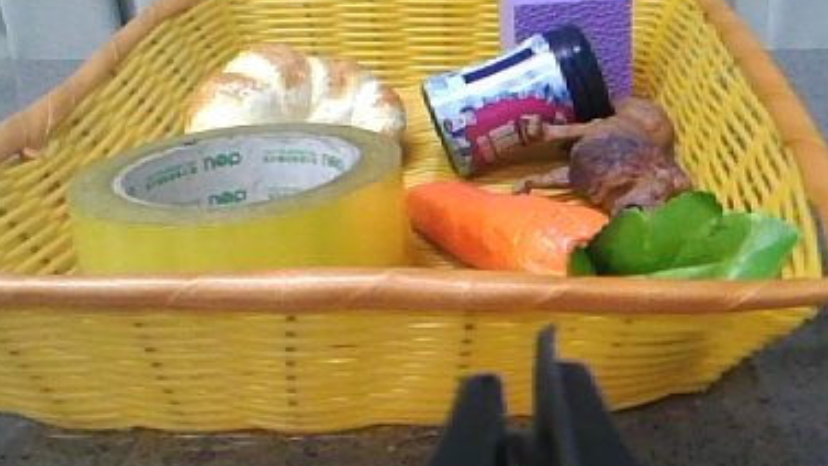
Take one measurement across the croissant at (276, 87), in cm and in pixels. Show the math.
Actual size ≈ 9.1 cm
Endpoints: (199, 86), (397, 90)
Apparent size = sqrt((397 - 199)^2 + (90 - 86)^2) = 198 px
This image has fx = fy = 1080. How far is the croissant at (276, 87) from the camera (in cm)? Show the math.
Distance from the camera = focal length * actual size / apparent size = 1080 * 9.1 / 198 = 49.6 cm
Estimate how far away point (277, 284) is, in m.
0.266
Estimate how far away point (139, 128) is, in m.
0.483
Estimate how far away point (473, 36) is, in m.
0.617
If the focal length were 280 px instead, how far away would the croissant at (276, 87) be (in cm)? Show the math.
Distance from the camera = focal length * actual size / apparent size = 280 * 9.1 / 198 = 12.9 cm
